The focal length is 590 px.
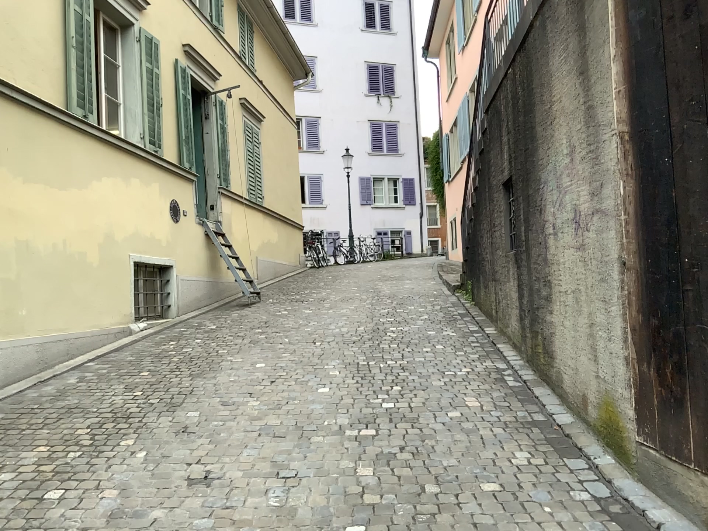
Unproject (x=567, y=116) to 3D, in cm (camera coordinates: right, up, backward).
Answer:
(144, 98, -386)

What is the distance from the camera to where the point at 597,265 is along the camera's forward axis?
340 centimetres

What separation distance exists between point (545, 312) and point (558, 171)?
1142 millimetres

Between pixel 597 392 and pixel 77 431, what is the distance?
134 inches

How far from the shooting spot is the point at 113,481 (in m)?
3.23

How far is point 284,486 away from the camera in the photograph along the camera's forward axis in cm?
314

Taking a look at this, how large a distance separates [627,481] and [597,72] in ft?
7.28

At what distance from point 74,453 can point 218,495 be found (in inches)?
45.5

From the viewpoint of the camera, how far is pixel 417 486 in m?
3.12

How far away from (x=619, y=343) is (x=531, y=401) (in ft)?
4.71

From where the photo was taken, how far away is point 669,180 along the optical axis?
104 inches

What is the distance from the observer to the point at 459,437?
3.78 m

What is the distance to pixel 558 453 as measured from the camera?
3500mm

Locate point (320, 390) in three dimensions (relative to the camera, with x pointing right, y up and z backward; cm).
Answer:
(-23, -103, -486)

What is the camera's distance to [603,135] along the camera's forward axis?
3262mm

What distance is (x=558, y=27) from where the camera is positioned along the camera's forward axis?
3980 millimetres

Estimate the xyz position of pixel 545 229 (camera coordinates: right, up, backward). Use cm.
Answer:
(151, 28, -450)
